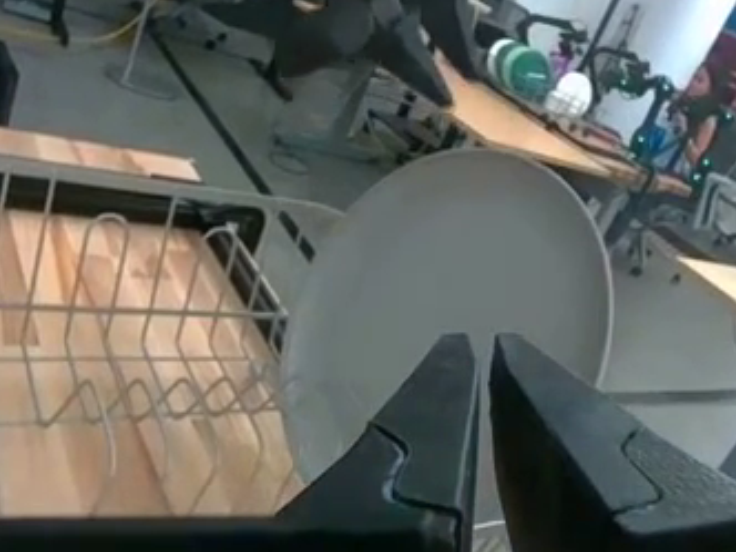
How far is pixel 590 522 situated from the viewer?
62 millimetres

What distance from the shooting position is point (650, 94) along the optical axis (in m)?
3.382

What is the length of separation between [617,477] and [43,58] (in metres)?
3.795

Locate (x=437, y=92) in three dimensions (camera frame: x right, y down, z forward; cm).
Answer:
(4.6, -12.0, 46.4)

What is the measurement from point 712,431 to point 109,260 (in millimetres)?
2659

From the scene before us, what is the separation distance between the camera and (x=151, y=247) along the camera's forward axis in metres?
0.714

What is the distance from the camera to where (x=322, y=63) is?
1.331 ft

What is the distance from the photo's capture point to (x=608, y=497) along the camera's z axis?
60 mm

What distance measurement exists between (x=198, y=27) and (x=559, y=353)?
4.453m

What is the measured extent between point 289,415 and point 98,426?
0.440 feet

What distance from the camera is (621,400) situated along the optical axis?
265.4 centimetres

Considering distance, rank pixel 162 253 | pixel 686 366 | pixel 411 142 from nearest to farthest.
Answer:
pixel 162 253
pixel 686 366
pixel 411 142

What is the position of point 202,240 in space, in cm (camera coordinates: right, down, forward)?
(-16.8, -3.8, 76.1)

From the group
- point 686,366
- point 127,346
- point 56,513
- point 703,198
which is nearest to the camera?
point 56,513

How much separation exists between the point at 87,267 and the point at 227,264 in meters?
0.133

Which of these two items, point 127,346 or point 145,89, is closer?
point 127,346

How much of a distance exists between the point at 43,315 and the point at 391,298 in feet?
0.860

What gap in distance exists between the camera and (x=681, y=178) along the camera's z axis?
344.9cm

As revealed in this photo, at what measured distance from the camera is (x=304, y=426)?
1.783 feet

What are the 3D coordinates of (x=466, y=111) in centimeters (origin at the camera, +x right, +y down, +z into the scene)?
(39.2, -64.8, 279.9)

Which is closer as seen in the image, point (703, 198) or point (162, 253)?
point (162, 253)

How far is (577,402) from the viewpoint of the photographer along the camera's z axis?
0.080 metres

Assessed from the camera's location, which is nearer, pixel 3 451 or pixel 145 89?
pixel 3 451
